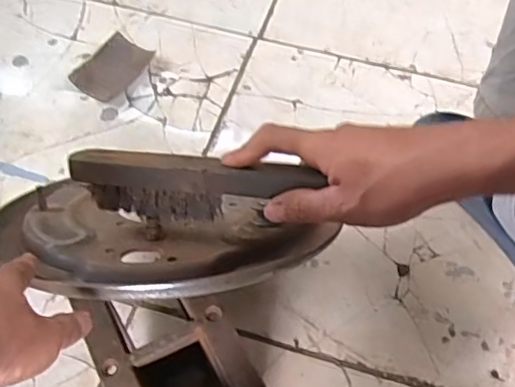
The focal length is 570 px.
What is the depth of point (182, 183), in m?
0.39
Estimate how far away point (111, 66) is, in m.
0.73
